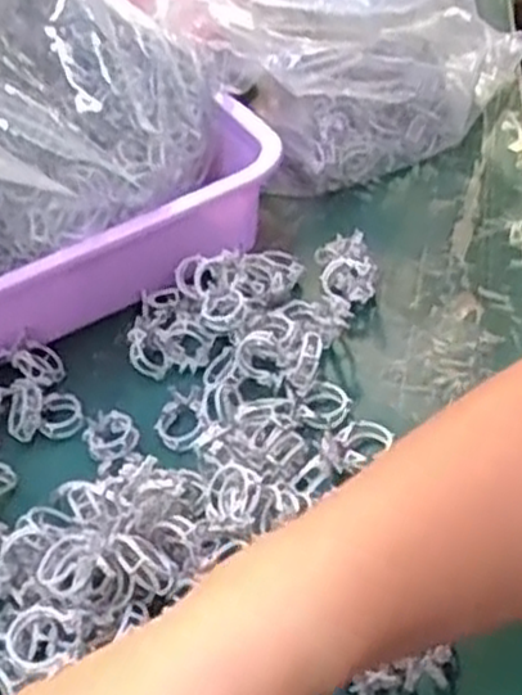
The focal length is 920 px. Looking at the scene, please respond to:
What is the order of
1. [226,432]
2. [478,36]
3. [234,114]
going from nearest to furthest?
[226,432] → [234,114] → [478,36]

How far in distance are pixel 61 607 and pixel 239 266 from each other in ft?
0.71

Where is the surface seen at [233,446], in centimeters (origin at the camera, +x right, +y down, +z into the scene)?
(-1.3, 4.5, 42.2)

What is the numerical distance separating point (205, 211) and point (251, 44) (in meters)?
0.14

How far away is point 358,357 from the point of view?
49.1cm

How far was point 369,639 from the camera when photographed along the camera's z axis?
0.26 m

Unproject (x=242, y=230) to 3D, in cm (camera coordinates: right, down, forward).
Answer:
(-1.1, -6.9, 54.4)

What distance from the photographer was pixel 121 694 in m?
0.24

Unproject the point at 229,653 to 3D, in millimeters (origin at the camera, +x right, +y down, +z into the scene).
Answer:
(-8, 81, 248)

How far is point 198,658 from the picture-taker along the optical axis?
0.814ft

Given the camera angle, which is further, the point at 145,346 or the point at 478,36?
the point at 478,36

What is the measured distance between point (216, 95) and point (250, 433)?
0.24 m

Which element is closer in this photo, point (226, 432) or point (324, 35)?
point (226, 432)

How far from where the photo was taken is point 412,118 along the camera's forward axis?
1.981ft

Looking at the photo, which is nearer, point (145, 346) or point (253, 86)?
point (145, 346)

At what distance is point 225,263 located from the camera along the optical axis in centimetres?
50.2

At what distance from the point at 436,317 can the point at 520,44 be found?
12.00 inches

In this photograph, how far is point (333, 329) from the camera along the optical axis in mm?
479

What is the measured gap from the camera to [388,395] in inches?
18.36

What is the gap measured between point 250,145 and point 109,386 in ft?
0.53

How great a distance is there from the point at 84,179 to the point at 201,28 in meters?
0.17

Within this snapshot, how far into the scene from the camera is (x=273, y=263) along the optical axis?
1.749ft

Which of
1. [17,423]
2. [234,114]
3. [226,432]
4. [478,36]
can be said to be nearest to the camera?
[226,432]
